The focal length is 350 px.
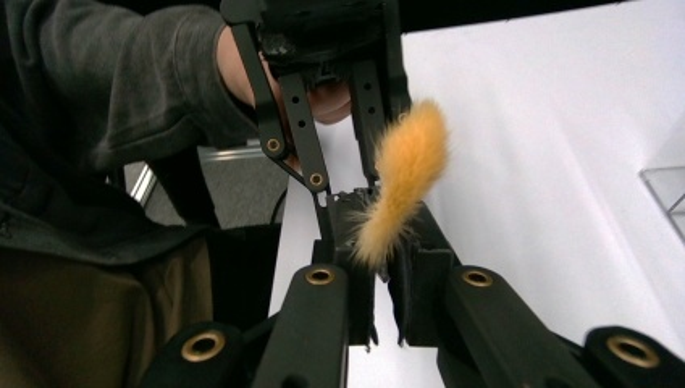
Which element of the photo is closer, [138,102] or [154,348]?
[138,102]

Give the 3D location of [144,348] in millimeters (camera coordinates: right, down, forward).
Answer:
(-178, 139, 314)

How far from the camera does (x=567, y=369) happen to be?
0.048 metres

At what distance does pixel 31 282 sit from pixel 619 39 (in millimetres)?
600

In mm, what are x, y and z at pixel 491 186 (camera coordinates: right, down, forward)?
(123, -6, 289)

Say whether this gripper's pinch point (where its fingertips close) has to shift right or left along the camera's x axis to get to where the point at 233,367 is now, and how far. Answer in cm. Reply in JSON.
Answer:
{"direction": "left", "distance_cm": 2.5}

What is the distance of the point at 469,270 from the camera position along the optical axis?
7.2 cm

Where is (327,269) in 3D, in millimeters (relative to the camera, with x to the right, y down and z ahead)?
(-3, 15, 73)

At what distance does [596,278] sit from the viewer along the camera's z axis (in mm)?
230

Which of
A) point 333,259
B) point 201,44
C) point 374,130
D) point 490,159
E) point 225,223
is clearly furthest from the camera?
point 225,223

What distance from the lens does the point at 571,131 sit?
0.310m

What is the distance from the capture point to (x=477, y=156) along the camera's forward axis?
31.2cm

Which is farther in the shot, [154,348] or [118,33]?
[154,348]

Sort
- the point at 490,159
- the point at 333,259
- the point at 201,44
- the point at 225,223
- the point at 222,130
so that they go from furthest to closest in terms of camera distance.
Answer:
the point at 225,223
the point at 490,159
the point at 222,130
the point at 201,44
the point at 333,259

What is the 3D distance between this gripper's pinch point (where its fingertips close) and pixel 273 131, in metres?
0.067

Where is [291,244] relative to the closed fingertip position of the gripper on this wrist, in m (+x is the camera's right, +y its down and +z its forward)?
(-0.050, 0.035, 0.175)

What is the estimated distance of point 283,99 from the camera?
15.4 centimetres

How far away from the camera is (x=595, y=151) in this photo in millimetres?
293

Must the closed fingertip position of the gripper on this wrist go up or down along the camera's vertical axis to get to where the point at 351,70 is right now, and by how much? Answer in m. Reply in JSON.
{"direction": "up", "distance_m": 0.062}

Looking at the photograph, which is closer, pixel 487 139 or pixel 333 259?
pixel 333 259

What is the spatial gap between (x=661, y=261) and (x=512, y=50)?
10.35 inches

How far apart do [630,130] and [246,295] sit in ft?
1.347

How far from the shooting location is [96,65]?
0.283m

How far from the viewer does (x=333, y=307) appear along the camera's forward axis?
0.062 meters

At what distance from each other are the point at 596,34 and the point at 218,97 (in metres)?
0.409

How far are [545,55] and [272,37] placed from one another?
0.352 meters

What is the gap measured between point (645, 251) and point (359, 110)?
225 millimetres
